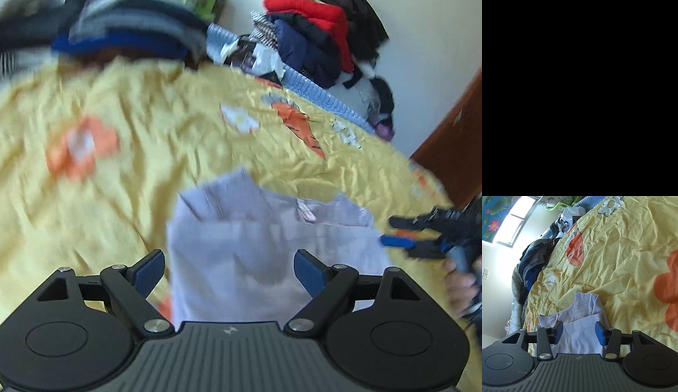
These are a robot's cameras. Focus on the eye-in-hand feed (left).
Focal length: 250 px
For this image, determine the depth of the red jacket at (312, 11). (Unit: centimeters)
107cm, roughly.
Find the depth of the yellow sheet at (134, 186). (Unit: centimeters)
Approximately 20cm.
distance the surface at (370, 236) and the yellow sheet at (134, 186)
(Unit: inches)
About 12in.
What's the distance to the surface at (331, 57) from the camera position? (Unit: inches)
It's about 47in away.
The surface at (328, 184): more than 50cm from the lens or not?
No
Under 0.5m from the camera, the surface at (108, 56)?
Yes
